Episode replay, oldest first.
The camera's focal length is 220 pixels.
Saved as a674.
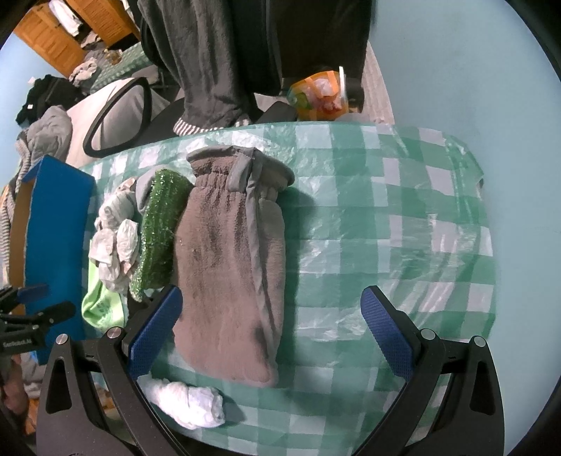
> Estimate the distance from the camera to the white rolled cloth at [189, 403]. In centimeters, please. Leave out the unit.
14.3
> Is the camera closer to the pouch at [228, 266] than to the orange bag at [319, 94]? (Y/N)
Y
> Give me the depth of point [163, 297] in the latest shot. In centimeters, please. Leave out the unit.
9.3
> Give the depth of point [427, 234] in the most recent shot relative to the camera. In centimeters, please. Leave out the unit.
16.5
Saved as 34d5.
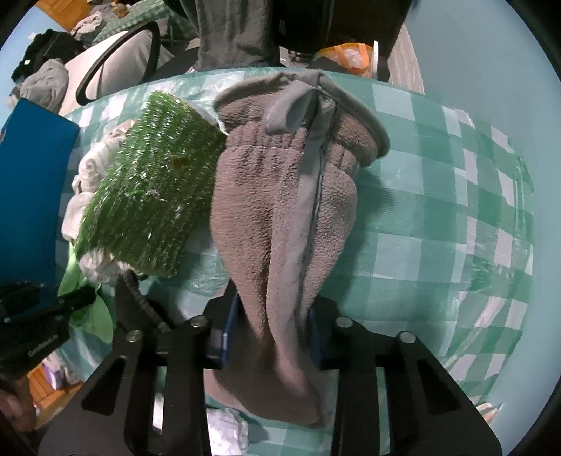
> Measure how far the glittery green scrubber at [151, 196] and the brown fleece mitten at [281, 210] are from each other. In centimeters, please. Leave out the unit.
7.1
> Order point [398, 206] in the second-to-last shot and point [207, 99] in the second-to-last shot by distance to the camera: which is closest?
point [398, 206] in the second-to-last shot
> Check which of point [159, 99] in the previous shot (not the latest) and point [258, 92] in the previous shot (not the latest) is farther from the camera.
point [159, 99] in the previous shot (not the latest)
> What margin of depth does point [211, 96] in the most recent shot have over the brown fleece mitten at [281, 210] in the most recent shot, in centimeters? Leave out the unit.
6.8
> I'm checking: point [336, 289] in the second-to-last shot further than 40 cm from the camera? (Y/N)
N
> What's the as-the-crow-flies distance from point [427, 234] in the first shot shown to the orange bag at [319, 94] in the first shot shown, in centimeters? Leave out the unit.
64.7
